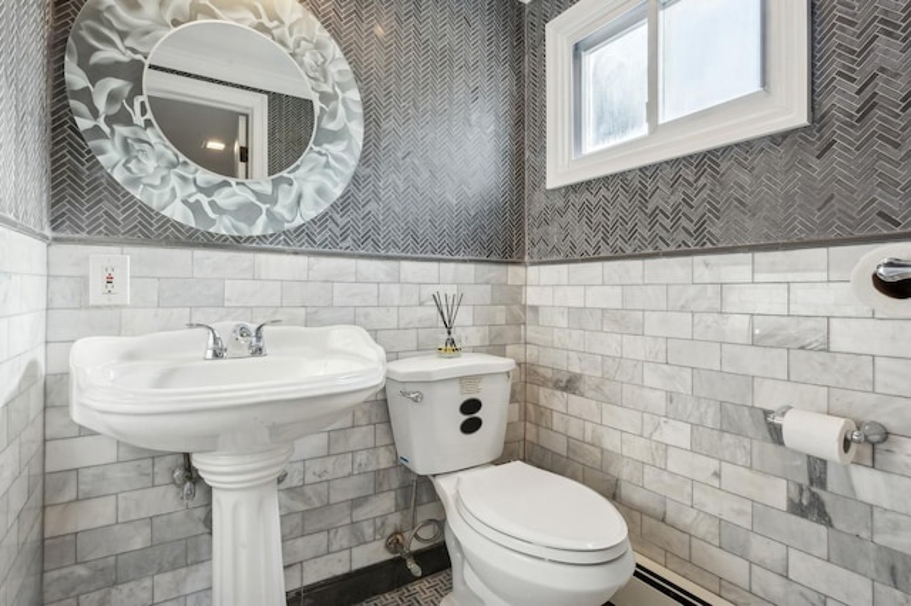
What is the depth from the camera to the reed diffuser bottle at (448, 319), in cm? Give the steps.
Edge pixels: (448, 293), (445, 355)
Physical span parallel to the image plane: about 24.8 cm
Span in the image = sqrt((448 - 445)^2 + (355 - 293)^2) = 62 px
Focal length: about 480 px
Depth = focal length * physical span / span in the image = 480 * 24.8 / 62 = 192.0 cm
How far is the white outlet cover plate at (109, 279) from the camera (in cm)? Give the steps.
Edge pixels: (109, 254), (109, 306)
Physical span parallel to the image plane: about 14.2 cm
Span in the image = 306 - 254 = 52 px
Depth = focal length * physical span / span in the image = 480 * 14.2 / 52 = 131.1 cm
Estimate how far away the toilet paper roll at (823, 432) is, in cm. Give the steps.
Edge pixels: (781, 431), (856, 445)
Physical span parallel to the image plane: about 17.5 cm
Span in the image = sqrt((856 - 781)^2 + (445 - 431)^2) = 76 px
Depth = focal length * physical span / span in the image = 480 * 17.5 / 76 = 110.5 cm
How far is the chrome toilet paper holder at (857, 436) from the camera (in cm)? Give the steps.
Edge pixels: (764, 419), (888, 432)
Physical span parallel to the image plane: about 28.3 cm
Span in the image = sqrt((888 - 764)^2 + (432 - 419)^2) = 125 px
Depth = focal length * physical span / span in the image = 480 * 28.3 / 125 = 108.7 cm
